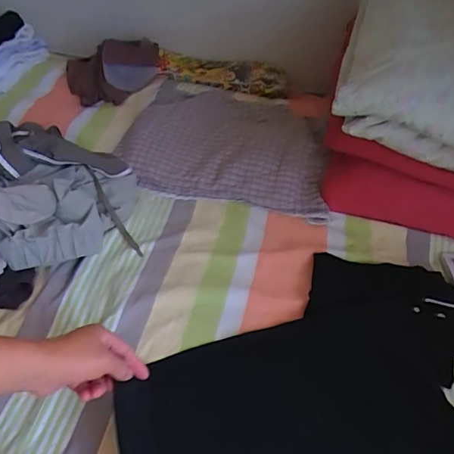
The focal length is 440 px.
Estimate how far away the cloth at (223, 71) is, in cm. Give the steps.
Opposite edges: (159, 60), (287, 84)
True size ~ 32.9 cm
Size in pixels = sqrt((287 - 159)**2 + (84 - 60)**2) = 130 px
Depth = focal length * true size / size in pixels = 440 * 32.9 / 130 = 111.4 cm
